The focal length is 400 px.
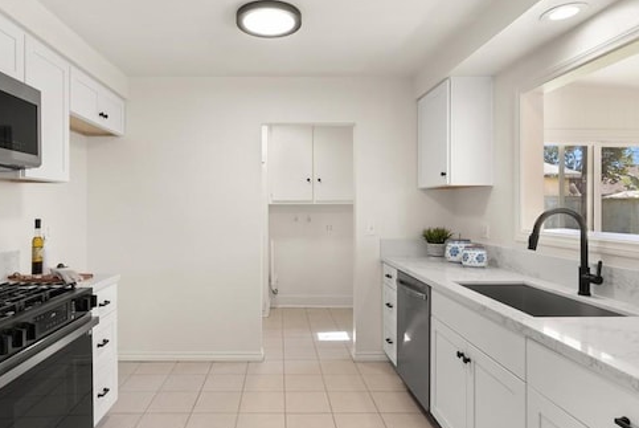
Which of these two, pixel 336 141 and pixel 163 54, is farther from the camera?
pixel 336 141

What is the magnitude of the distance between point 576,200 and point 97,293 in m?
3.71

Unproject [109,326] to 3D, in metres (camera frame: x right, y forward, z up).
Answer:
(-1.27, 2.30, -0.68)

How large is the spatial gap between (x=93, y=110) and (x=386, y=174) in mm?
2400

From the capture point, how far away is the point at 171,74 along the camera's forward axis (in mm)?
3316

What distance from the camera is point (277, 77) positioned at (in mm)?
3458

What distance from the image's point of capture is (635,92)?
361cm

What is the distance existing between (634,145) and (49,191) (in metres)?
4.73

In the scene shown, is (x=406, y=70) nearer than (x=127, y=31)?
No

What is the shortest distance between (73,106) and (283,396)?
7.93ft

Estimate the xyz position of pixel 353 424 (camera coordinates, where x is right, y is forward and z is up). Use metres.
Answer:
(0.20, 2.50, -1.29)

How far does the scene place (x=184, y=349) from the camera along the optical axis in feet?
11.2

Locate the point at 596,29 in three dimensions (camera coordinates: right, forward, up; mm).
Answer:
(1310, 2061, 882)

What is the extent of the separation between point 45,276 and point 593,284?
282 cm

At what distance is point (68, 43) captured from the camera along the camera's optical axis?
7.60 feet

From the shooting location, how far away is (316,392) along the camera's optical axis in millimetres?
2916

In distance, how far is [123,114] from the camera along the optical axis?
3284 mm

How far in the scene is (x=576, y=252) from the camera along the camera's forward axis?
2232mm

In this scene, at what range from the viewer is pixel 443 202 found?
143 inches

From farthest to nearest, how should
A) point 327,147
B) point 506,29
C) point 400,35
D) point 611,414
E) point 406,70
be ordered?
point 327,147
point 406,70
point 400,35
point 506,29
point 611,414

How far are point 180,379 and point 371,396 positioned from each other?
4.78 ft

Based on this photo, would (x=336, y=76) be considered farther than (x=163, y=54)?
Yes

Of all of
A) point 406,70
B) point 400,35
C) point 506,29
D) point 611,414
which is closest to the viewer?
point 611,414
